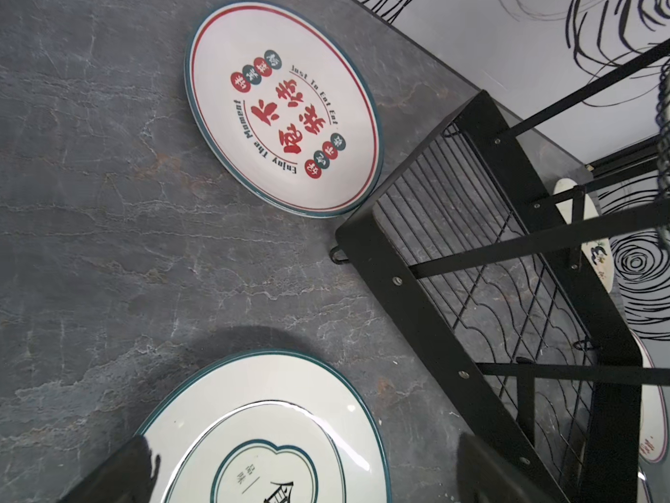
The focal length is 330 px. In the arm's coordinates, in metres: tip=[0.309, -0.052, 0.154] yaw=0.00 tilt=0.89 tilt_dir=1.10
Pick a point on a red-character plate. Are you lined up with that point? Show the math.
Red-character plate: at (281, 102)
Where the gripper would land, going straight down: (196, 408)
Error right in the picture: about 0.057 m
Error up in the picture: about 0.247 m
Picture right, in the arm's axes = (cos(yaw), sin(yaw)) = (cos(0.00), sin(0.00)) = (1.000, 0.000)
Picture up, in the arm's axes = (-sin(yaw), cos(yaw)) = (0.000, 1.000)
Move = error right * picture right + error up * picture up = 0.057 * (1.000, 0.000) + 0.247 * (0.000, 1.000) = (0.057, 0.247) m
New position = tip + move = (0.309, -0.052) + (0.057, 0.247) = (0.366, 0.195) m
Distance to move = sqrt(0.057^2 + 0.247^2) = 0.253 m
Lined up (within 0.02 m)? 0.253 >= 0.02, so no
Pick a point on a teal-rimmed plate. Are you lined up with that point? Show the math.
Teal-rimmed plate: at (265, 439)
Where the gripper would land, going straight down: (196, 408)
Error right in the picture: about 0.054 m
Error up in the picture: about -0.024 m
Picture right, in the arm's axes = (cos(yaw), sin(yaw)) = (cos(0.00), sin(0.00)) = (1.000, 0.000)
Picture up, in the arm's axes = (-sin(yaw), cos(yaw)) = (0.000, 1.000)
Move = error right * picture right + error up * picture up = 0.054 * (1.000, 0.000) + (-0.024) * (0.000, 1.000) = (0.054, -0.024) m
New position = tip + move = (0.309, -0.052) + (0.054, -0.024) = (0.363, -0.076) m
Distance to move = sqrt(0.054^2 + (-0.024)^2) = 0.059 m
Lined up (within 0.02 m)? 0.059 >= 0.02, so no
